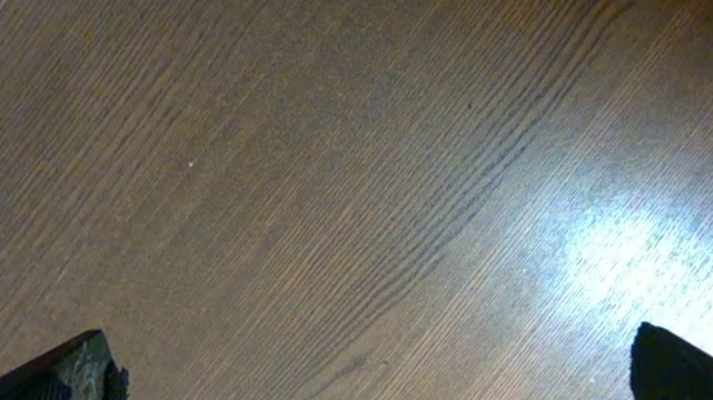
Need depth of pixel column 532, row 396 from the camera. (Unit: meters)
It's roughly 0.319 m from the lens.

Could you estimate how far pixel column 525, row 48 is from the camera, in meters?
About 0.289 m from the camera.

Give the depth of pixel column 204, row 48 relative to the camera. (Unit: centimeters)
Close to 26.8 cm.

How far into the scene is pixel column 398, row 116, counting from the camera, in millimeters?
It's 285 mm away.

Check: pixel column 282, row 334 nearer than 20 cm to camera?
no

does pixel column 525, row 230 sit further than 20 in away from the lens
no

